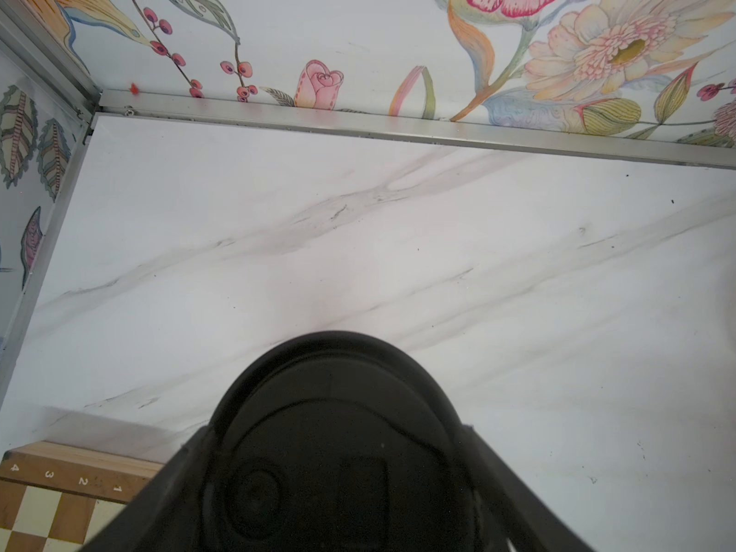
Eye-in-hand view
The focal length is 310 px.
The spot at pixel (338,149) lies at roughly thirty-two centimetres from the camera.
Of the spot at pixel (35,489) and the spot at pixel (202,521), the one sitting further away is the spot at pixel (35,489).
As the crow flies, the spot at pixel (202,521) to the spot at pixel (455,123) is thirty-eight centimetres.
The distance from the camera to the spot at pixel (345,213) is thirty centimetres.
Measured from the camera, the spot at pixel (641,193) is thirty-four centimetres away.
